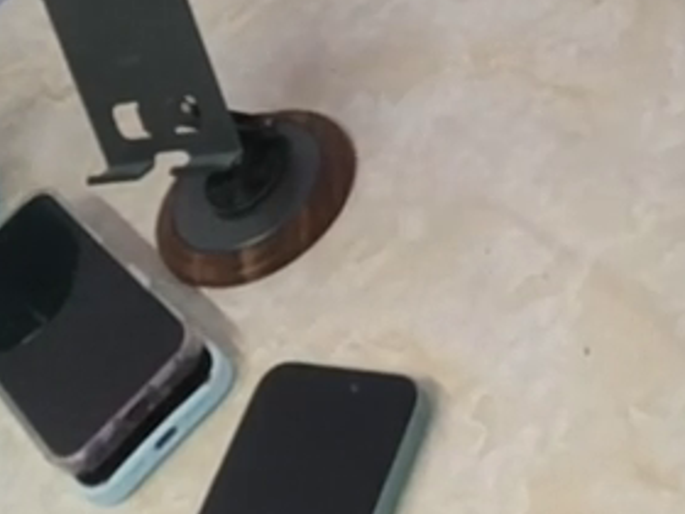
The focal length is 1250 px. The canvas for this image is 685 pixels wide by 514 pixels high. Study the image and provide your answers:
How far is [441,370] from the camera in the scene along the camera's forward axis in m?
0.437

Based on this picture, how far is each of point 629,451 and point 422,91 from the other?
208 mm

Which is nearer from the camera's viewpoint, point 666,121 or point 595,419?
point 595,419

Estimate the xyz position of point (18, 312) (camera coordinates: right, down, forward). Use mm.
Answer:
(-137, 24, 528)

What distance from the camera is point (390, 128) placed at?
1.738 feet

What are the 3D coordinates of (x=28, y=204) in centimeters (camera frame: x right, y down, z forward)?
(-14.5, -2.3, 57.3)

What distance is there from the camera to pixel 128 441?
463 millimetres

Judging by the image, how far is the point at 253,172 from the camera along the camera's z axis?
52.6 cm

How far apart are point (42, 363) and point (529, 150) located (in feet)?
0.695

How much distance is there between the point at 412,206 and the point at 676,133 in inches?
4.27

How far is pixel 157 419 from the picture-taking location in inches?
18.27

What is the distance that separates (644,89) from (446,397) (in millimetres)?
148

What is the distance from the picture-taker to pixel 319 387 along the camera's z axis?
1.458 feet

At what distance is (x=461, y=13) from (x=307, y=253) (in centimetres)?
13.8

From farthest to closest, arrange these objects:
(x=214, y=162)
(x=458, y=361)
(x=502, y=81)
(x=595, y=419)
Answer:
(x=502, y=81) → (x=214, y=162) → (x=458, y=361) → (x=595, y=419)

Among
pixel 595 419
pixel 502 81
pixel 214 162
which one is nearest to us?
pixel 595 419

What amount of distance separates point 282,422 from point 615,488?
0.405 feet

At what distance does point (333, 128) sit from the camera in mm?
539

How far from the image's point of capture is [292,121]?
55.0 centimetres

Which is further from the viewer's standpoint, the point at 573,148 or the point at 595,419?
the point at 573,148

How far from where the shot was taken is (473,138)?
0.503m

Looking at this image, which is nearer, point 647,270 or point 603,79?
point 647,270

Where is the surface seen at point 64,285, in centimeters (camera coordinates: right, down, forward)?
(-11.7, 1.2, 52.4)
